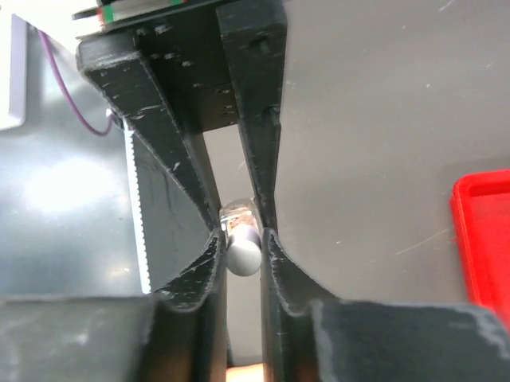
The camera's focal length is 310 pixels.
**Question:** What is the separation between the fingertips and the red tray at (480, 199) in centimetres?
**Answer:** Roughly 41.2 cm.

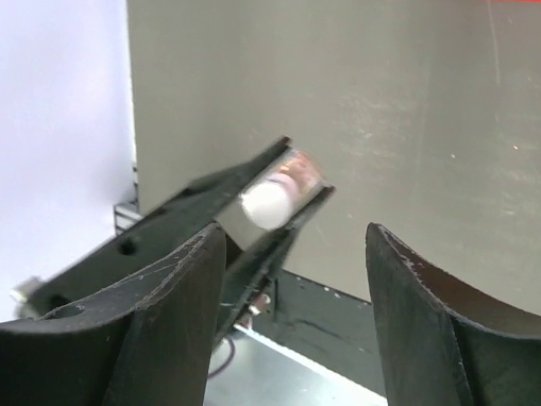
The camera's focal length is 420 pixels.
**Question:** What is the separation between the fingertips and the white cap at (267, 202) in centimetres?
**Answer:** Roughly 2.1 cm.

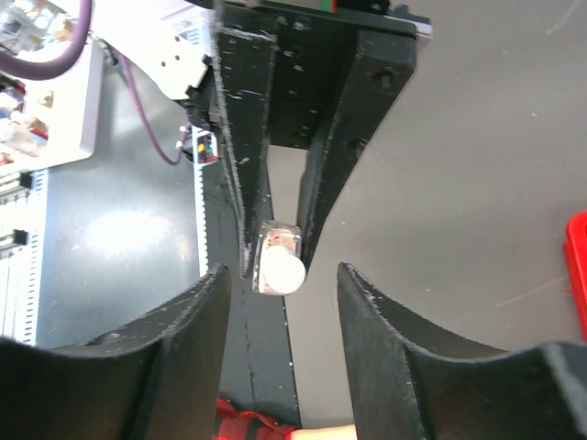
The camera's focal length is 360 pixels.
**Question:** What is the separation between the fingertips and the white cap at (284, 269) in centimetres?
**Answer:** Roughly 0.8 cm.

